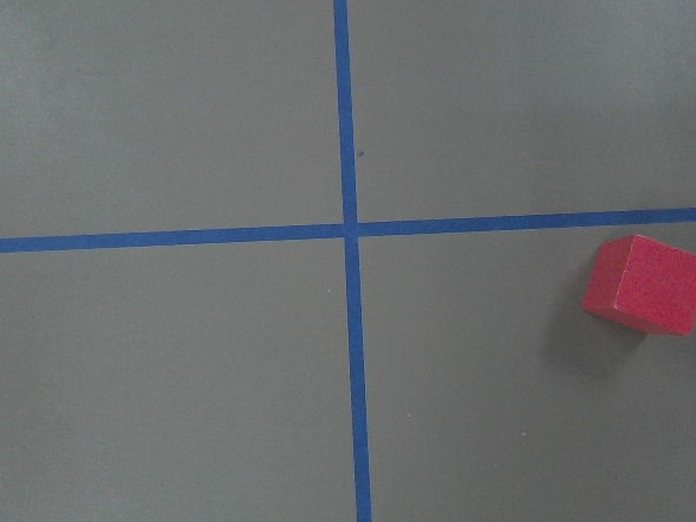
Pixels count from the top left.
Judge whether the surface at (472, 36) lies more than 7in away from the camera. Yep
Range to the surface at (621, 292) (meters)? It's 0.333m away.
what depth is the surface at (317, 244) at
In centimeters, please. That's 38.8cm.
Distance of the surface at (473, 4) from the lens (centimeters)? The depth is 40.1cm.
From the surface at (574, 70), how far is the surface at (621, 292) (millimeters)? Roughly 170mm in a straight line.
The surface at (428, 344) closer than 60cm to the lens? Yep
